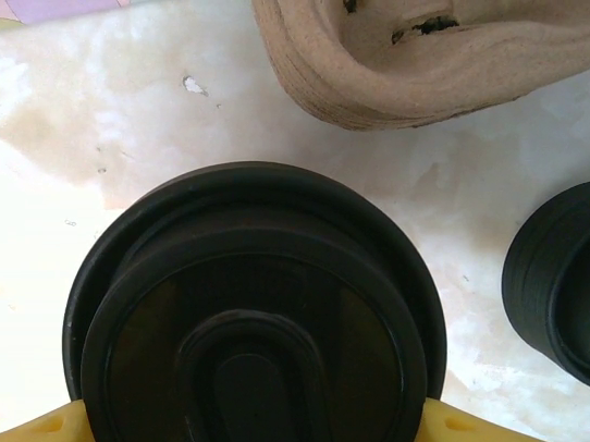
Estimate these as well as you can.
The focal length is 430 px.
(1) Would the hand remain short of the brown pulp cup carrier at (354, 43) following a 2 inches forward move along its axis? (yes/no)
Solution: yes
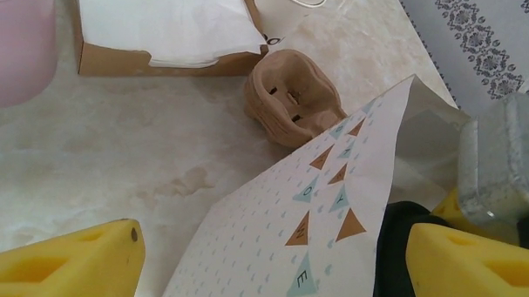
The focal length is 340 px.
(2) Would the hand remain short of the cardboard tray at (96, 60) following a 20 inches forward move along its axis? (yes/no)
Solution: no
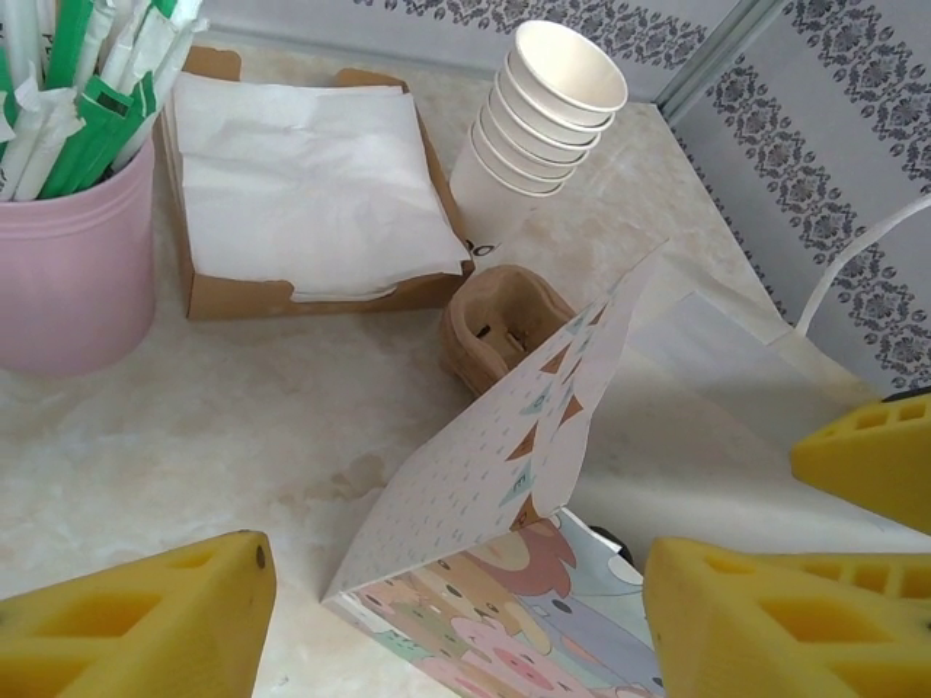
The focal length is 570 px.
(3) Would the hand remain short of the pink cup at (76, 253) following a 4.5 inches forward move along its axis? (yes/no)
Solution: yes
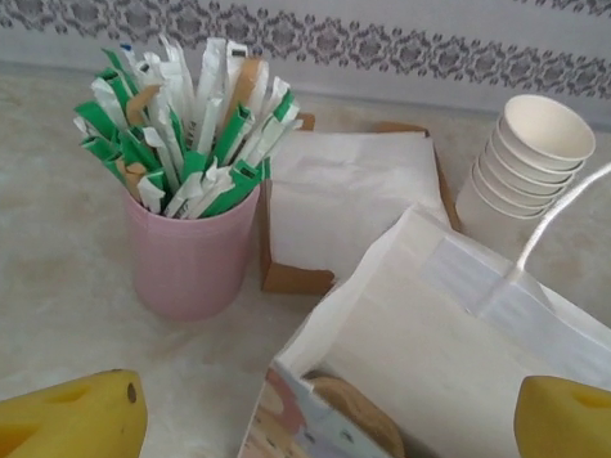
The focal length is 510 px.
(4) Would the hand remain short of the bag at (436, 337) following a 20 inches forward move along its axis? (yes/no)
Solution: no
